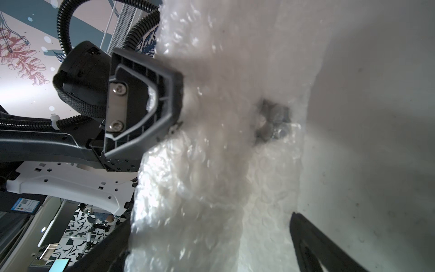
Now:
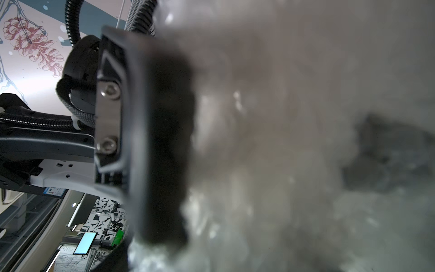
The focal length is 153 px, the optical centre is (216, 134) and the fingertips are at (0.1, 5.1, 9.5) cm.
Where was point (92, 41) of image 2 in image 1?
[88, 46]
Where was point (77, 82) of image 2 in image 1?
[71, 78]
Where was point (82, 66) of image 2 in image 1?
[78, 66]
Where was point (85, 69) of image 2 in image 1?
[81, 68]
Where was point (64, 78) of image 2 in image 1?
[60, 73]
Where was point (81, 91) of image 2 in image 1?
[73, 86]
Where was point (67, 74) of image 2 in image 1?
[64, 71]
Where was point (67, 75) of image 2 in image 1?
[63, 71]
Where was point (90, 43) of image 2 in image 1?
[87, 47]
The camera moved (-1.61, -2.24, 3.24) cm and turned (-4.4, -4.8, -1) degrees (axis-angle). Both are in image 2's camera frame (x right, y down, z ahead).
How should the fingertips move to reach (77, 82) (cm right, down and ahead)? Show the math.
Match in image 1: (71, 78)
Lens distortion: small, but non-square pixels can throw off triangulation
Estimated depth ~ 12.7 cm
Right of the camera ~ -11.6 cm
Down from the camera ~ -4.1 cm
From the fingertips = (right, down, depth) - fingertips = (-11.6, -4.1, 12.7) - (0.1, 5.1, 9.5) = (-11.7, -9.2, 3.2) cm
Between the fingers? no
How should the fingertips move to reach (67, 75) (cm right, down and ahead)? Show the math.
Match in image 1: (63, 71)
Lens distortion: small
With the camera's turn undone = (63, 71) rotated by (4.4, 4.8, 1) degrees = (83, 60)
Parallax in x = 83 - 67 = 16 px
Pixels from centre = 83 - 216 = -133 px
Depth = (focal length * move right - pixels from centre * move ahead) / parallax = (153 * (-1.61) - (-133) * 3.24) / 16 = (-246.33 - (-430.92)) / 16 = 184.59 / 16 = 11.5 cm
Right of the camera ~ -11.3 cm
Down from the camera ~ -4.2 cm
From the fingertips = (right, down, depth) - fingertips = (-11.3, -4.2, 11.5) - (0.1, 5.1, 9.5) = (-11.4, -9.3, 2.0) cm
Between the fingers? no
